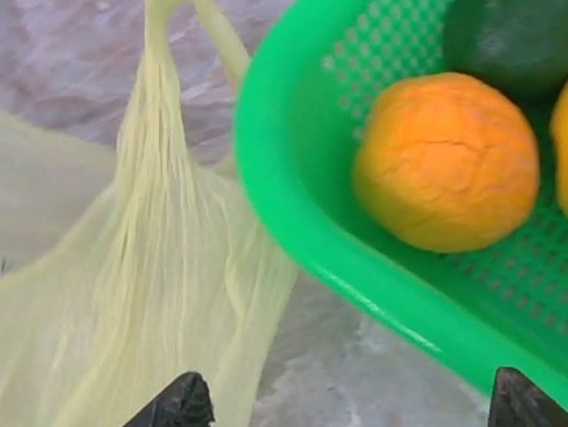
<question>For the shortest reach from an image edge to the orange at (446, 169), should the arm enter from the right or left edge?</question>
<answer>right</answer>
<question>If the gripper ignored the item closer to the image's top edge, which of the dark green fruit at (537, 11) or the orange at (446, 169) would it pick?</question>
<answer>the orange</answer>
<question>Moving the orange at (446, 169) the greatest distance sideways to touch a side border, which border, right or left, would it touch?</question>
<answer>left</answer>
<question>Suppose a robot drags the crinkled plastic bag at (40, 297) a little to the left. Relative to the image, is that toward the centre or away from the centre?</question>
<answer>away from the centre</answer>
